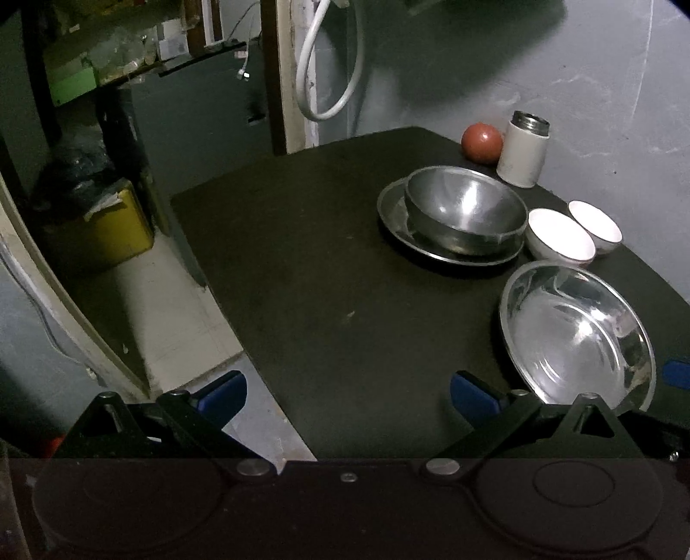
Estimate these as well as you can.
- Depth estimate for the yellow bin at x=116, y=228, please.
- Around 120.9 cm.
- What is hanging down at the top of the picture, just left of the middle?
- A looped white hose
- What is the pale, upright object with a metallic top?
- A flask
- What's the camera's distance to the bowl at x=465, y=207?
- It's roughly 31.4 cm from the lens.
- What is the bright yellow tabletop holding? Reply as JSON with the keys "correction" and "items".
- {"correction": "The tabletop is dark, not bright yellow.", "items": ["metal dishes", "white bowls", "flask", "reddish round object"]}
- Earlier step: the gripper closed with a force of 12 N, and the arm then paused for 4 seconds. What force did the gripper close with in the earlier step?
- The gripper closed with a force of 12 N.
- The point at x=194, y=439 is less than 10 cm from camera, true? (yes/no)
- Yes.
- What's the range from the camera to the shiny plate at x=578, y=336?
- Around 23.2 cm.
